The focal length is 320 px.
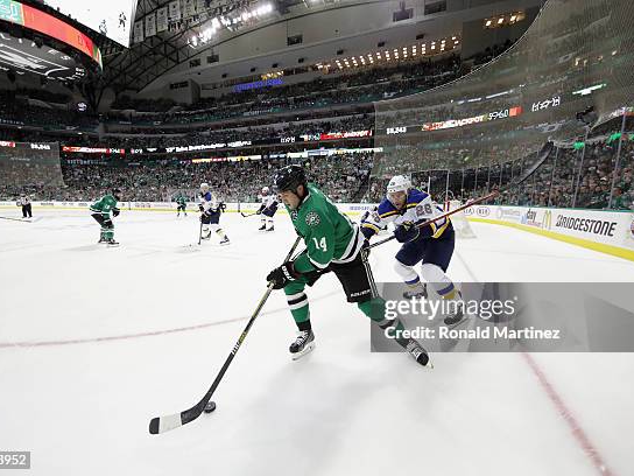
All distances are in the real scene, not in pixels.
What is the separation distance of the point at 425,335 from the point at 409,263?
2.38ft

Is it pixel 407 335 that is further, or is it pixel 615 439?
pixel 407 335

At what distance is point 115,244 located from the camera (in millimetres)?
7165

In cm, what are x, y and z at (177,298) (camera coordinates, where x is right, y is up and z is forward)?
(-163, -70, 368)

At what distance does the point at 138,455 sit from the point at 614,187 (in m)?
8.03

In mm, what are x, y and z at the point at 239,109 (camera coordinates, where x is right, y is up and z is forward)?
(-7817, 12902, 31781)

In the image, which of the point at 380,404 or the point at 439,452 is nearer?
the point at 439,452

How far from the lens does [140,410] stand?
1766 mm

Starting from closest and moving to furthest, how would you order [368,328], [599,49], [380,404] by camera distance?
[380,404] → [368,328] → [599,49]

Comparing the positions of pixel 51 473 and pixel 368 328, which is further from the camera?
pixel 368 328

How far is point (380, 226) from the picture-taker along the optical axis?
9.52 feet

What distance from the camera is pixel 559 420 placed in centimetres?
172

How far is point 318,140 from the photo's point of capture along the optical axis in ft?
89.2

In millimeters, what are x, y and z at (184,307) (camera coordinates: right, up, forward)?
(-1427, -745, 3388)

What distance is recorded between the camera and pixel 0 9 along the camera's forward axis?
14111mm

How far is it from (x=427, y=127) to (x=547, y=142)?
13.8 feet

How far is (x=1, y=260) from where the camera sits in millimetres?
5497

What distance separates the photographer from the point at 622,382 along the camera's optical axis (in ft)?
6.82

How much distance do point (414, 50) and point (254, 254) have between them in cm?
2704

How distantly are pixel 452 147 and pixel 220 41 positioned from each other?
27146 mm

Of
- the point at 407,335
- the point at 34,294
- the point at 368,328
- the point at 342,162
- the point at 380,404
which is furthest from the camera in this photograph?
the point at 342,162

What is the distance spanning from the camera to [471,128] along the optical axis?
9870 mm

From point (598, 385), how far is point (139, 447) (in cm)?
265
